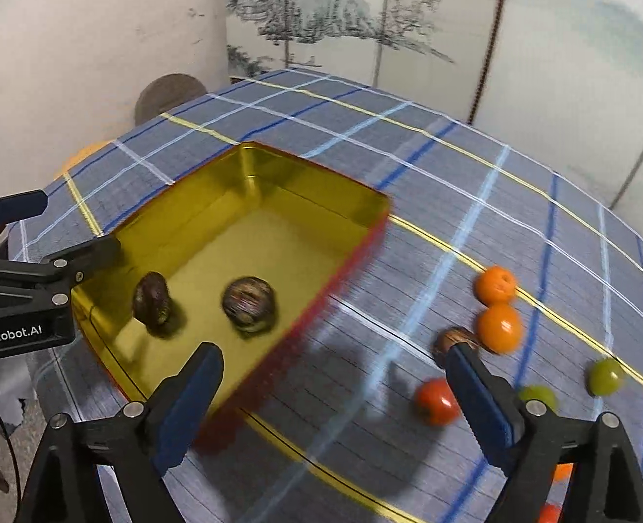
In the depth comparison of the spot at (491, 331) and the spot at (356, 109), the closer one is the spot at (491, 331).
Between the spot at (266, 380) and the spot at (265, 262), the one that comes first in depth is the spot at (266, 380).
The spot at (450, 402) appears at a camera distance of 6 in.
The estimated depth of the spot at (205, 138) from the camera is 16 in.
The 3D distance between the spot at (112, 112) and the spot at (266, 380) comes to 67 in.
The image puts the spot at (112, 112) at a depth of 46 in.
